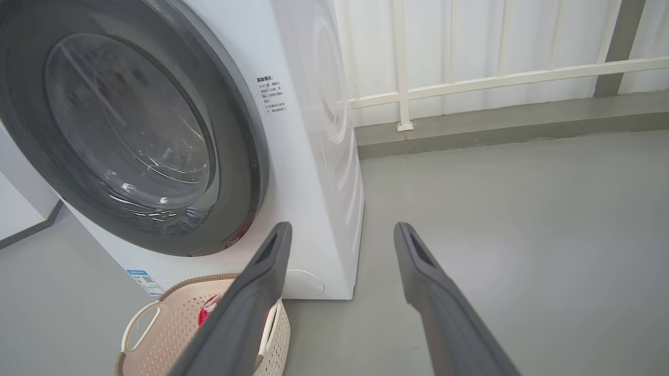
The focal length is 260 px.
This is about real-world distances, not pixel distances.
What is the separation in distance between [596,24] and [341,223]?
132.7 cm

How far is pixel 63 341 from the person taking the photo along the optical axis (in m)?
0.66

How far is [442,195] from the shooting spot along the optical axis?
0.89 m

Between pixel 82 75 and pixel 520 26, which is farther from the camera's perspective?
pixel 520 26

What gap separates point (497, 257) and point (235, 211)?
613 millimetres

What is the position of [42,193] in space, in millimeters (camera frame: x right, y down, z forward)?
(-1614, 25, 1353)

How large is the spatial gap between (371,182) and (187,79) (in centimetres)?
80.6

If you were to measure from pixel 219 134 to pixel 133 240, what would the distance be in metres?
0.35

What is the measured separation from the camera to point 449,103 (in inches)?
50.01

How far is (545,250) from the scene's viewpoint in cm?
60.7

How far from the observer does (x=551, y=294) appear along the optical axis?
507 millimetres

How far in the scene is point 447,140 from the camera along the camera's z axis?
1.14m

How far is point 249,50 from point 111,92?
0.27m

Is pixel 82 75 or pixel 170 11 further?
pixel 82 75

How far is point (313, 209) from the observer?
17.43 inches

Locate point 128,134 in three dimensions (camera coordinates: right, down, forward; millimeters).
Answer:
(-376, -98, 470)

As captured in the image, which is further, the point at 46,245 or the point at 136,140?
the point at 46,245

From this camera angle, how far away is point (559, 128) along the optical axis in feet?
3.40

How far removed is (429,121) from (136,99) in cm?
119.0

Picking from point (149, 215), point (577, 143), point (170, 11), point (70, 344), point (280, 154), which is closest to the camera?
point (170, 11)

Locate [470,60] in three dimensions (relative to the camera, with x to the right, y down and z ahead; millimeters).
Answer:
(574, -540, 1126)

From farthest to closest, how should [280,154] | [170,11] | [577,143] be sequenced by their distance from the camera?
1. [577,143]
2. [280,154]
3. [170,11]

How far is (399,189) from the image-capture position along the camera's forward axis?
978 millimetres
